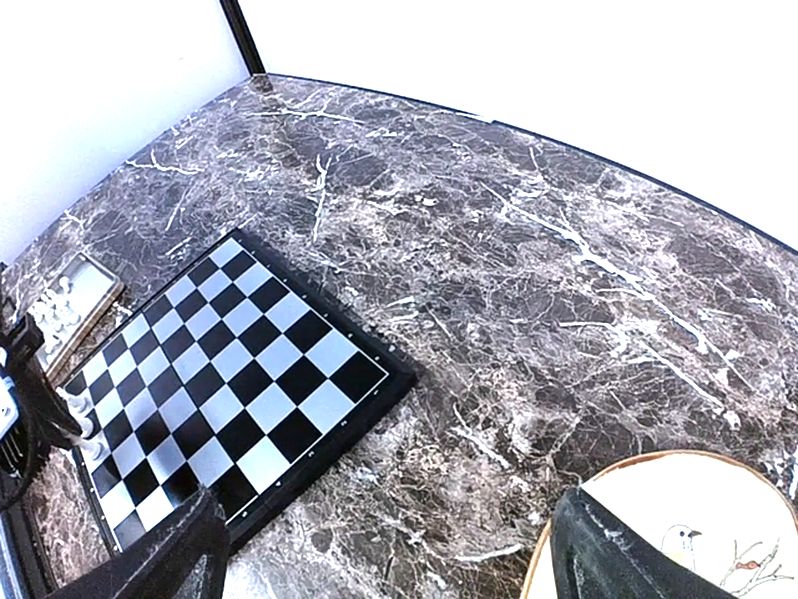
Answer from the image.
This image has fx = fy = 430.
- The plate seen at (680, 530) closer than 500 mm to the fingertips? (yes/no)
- Yes
